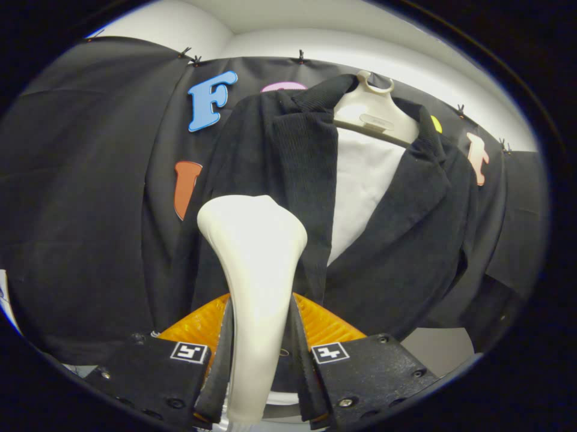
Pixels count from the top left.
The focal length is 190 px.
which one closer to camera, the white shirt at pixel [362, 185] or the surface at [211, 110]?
the white shirt at pixel [362, 185]
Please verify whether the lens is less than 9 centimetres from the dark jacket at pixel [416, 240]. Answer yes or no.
no
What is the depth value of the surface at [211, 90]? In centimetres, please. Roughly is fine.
62 centimetres
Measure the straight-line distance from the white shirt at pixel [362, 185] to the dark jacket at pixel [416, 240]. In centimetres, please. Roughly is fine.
10 centimetres
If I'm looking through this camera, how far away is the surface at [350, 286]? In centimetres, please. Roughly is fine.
19 centimetres
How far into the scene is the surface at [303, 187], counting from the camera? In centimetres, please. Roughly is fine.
19 centimetres
